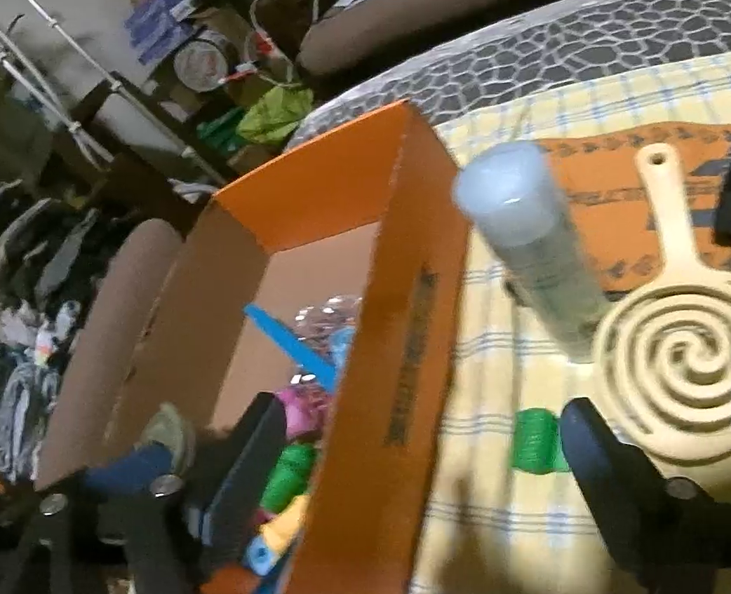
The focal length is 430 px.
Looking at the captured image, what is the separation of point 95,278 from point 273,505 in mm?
904

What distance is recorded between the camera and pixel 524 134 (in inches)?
12.07

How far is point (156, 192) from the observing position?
3.044ft

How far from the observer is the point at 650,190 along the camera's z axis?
0.191m

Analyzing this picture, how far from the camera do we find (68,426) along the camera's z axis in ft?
2.238

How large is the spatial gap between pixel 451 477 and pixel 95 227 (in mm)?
1022

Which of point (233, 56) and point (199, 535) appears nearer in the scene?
point (199, 535)

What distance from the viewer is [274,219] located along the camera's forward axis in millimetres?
396

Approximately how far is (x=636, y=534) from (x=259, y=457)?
8.7 cm

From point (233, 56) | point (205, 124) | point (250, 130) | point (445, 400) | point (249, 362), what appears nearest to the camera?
point (445, 400)

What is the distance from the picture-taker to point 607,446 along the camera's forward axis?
8.4 cm

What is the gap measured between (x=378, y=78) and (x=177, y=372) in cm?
46.2

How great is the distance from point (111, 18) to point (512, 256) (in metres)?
2.116

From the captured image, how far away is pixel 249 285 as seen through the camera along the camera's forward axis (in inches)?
16.62

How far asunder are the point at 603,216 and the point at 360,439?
0.181m

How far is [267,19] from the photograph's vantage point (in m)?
1.014

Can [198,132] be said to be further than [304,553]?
Yes

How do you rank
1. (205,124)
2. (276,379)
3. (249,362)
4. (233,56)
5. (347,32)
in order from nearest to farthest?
(276,379) < (249,362) < (347,32) < (233,56) < (205,124)

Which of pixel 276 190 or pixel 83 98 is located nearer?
pixel 276 190

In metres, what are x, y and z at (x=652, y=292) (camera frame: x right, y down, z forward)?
(0.132, -0.001, 0.168)

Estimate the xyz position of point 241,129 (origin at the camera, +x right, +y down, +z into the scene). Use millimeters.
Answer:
(-424, -547, 1321)

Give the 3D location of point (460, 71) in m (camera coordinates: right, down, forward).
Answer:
(0.101, -0.253, 0.429)

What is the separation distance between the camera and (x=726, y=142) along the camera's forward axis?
7.24 inches
